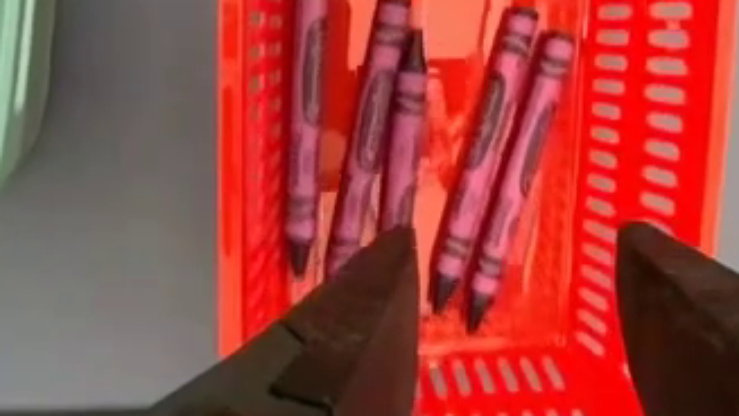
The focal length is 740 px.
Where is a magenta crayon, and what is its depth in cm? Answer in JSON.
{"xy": [520, 19], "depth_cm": 20.7}
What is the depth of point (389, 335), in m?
0.077
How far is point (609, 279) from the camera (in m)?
0.211
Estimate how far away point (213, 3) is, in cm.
19.7
